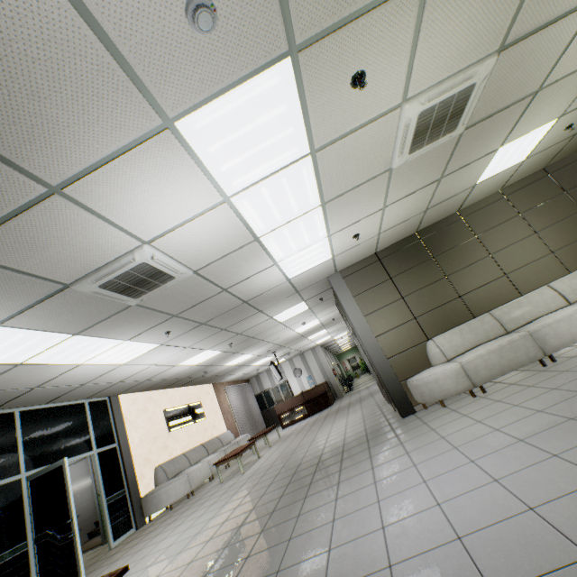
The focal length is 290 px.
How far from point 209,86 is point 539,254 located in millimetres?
6916

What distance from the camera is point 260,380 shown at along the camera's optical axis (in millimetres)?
18422

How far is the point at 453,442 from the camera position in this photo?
346 cm

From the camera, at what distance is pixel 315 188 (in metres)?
3.50

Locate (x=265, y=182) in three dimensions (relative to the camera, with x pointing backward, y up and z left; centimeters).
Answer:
(-304, 111, 24)

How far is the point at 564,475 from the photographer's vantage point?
2033 millimetres

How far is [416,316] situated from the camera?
20.0 ft

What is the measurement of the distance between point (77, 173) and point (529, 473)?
4113 millimetres

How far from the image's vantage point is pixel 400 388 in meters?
5.78

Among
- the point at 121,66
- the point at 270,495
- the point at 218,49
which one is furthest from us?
the point at 270,495

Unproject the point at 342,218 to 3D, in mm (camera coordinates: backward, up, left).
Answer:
(-4465, 1081, -830)

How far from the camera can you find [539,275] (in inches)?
228

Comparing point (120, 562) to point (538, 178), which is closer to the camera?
point (120, 562)

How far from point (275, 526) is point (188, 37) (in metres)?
4.69

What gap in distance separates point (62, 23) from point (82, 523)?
1247cm

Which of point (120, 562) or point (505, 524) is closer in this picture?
point (505, 524)

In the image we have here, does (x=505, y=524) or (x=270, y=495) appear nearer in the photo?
(x=505, y=524)

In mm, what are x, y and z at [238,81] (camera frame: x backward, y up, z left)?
(-2031, 1457, 352)

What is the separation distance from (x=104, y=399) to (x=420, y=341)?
27.0 ft

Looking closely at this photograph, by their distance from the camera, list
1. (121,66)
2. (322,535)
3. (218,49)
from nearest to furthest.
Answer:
(121,66) < (218,49) < (322,535)

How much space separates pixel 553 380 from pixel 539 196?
433 cm

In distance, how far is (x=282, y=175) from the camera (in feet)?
10.00

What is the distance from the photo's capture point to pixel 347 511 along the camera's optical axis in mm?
2984
